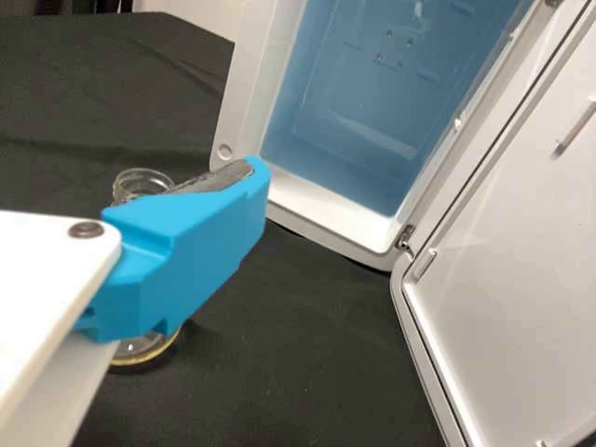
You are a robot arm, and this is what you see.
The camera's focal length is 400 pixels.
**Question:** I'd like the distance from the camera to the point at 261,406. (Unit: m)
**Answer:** Roughly 0.298 metres from the viewpoint.

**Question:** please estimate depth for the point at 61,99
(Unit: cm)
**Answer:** Depth: 66.8 centimetres.

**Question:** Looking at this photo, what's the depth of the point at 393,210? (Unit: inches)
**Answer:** About 19.5 inches.

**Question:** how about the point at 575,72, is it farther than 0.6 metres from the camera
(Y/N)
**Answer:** N

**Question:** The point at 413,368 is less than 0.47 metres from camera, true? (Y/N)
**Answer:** Y

